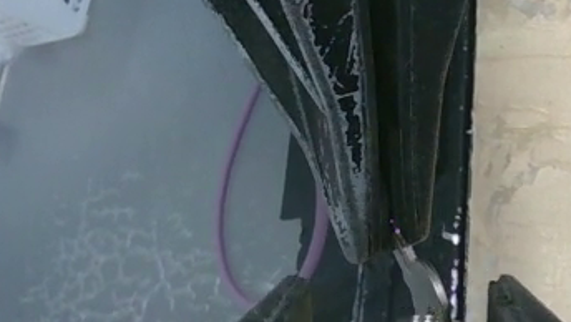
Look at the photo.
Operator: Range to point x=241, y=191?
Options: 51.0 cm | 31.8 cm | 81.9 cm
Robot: 51.0 cm
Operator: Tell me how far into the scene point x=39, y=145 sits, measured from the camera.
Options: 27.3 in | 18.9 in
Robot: 27.3 in
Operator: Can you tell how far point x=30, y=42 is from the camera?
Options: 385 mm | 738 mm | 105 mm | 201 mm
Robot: 738 mm
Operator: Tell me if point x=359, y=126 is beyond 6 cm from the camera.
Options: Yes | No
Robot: Yes
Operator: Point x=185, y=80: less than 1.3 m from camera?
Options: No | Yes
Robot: Yes
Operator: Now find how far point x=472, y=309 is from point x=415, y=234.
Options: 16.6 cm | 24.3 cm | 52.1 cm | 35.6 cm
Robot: 24.3 cm
